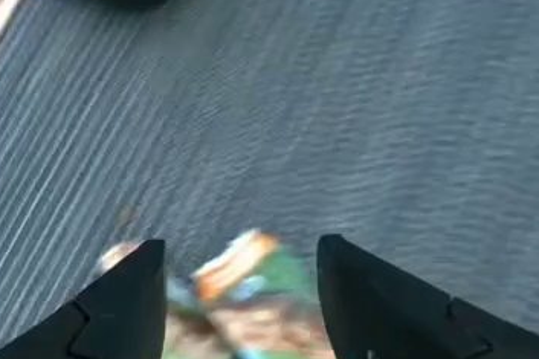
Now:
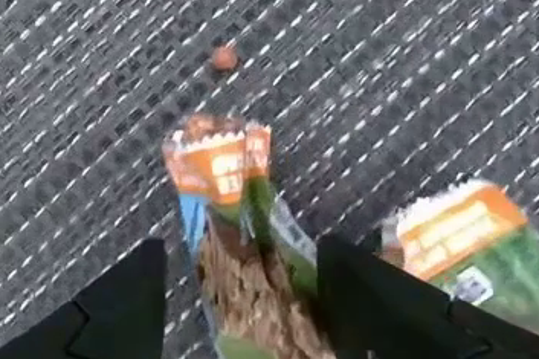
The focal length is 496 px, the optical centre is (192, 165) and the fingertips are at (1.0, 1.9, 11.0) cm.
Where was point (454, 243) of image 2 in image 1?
[241, 268]
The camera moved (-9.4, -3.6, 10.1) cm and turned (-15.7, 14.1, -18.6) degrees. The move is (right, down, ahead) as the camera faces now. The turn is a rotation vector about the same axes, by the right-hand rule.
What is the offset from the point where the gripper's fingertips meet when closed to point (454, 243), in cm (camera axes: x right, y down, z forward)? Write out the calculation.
Match in image 1: (241, 268)
Lens distortion: small
Without the rotation = (241, 268) rotated by (15.7, -14.1, 18.6) degrees = (107, 123)
Parallax in x = 107 - 454 = -347 px
Pixels from centre = 107 - 192 = -85 px
Depth = (focal length * move right - pixels from centre * move ahead) / parallax = (496 * (-9.4) - (-85) * 10.1) / (-347) = (-4662.4 - (-858.5)) / (-347) = -3803.9 / (-347) = 11.0 cm
Right of the camera = (x - centre x) * depth / focal length = (454 - 192) * 11.0 / 496 = 5.8 cm
Down from the camera = (y - centre y) * depth / focal length = (243 - 165) * 11.0 / 496 = 1.7 cm
Offset = (right, down, depth) - fingertips = (5.8, 1.7, 11.0) - (1.0, 1.9, 11.0) = (4.8, -0.2, 0.0) cm
Would closing now pinch that exact spot? maybe
